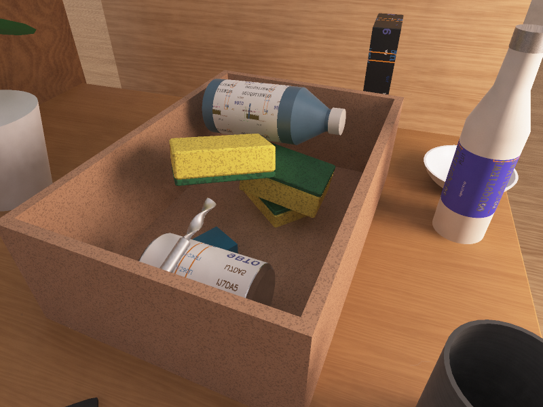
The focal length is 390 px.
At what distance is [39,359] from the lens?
344 millimetres

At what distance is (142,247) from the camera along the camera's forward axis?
45.1 centimetres

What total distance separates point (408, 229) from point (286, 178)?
16.8 cm

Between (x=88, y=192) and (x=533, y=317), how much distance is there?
0.445 meters

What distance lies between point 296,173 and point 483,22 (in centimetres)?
50.6

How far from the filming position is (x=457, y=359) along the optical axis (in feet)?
0.879

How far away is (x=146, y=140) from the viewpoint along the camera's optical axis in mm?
439

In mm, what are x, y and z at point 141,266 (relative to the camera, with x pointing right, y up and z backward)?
(-89, -43, -269)

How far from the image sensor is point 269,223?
48.6 centimetres

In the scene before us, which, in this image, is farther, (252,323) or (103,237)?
(103,237)

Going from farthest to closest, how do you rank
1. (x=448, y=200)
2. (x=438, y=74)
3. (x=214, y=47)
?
(x=214, y=47), (x=438, y=74), (x=448, y=200)

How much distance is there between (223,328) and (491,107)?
1.058 ft

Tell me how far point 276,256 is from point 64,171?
35.9 centimetres

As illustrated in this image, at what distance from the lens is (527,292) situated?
405 millimetres

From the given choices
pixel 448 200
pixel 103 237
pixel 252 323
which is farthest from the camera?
pixel 448 200

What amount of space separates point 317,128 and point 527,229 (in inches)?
53.18

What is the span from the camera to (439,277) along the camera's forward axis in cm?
42.1

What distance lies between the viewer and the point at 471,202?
428mm

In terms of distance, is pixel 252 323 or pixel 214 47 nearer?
pixel 252 323

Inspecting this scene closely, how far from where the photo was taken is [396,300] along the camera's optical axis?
0.397 m

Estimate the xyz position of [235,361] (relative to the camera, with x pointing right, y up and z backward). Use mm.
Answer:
(-26, -112, -279)

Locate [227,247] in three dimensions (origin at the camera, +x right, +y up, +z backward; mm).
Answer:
(-47, -46, -412)

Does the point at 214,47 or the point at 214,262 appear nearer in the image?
the point at 214,262
